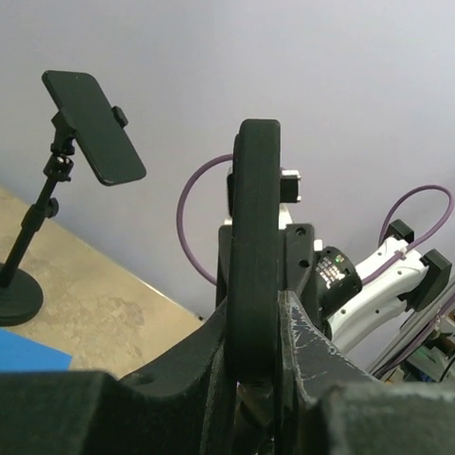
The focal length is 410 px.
If the goal is to get the black phone nearer the photo's vertical midline, should I tap its right or left side? Answer: Left
Would the black phone get closer to the centre if the camera's view shifted left? Answer: Yes
